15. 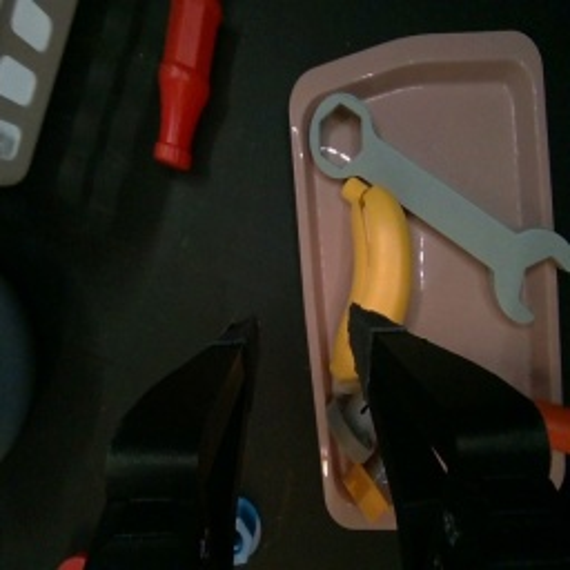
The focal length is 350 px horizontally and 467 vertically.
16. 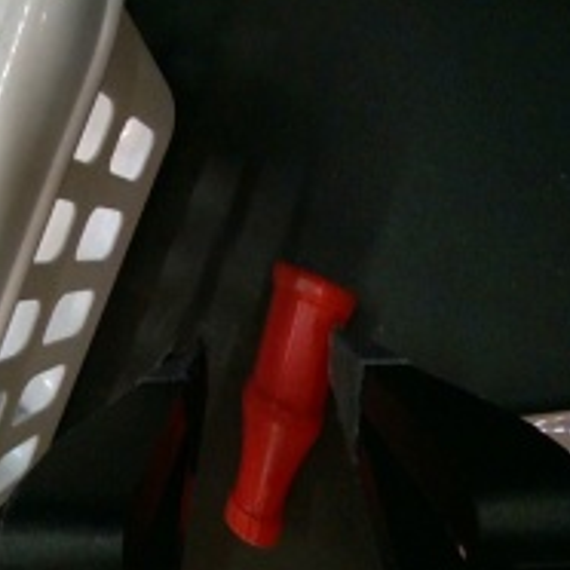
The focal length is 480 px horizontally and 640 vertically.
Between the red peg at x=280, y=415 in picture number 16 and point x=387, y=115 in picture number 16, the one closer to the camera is the red peg at x=280, y=415 in picture number 16.
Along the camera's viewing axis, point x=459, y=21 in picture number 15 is 210 millimetres out.
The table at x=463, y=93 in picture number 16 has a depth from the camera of 176 millimetres.
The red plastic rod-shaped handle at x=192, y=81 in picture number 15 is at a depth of 199 millimetres.
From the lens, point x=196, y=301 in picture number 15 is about 230 millimetres away.
